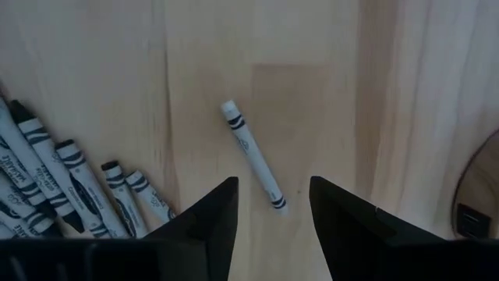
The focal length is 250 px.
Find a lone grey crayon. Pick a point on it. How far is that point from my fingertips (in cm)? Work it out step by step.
Where the fingertips would meet: at (276, 185), depth ≈ 10.9 cm
Lone grey crayon: at (253, 154), depth ≈ 15.7 cm
Forward = object depth − fingertip depth = 15.7 − 10.9 = 4.8 cm
Right of the fingertips ≈ -1.0 cm
Down from the fingertips ≈ -1.0 cm
Distance = √(forward² + right² + down²) = √(4.8² + (-1.0)² + (-1.0)²) = 5.0 cm
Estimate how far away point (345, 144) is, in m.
0.17
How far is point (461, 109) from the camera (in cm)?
18.7
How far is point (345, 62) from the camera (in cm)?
15.8
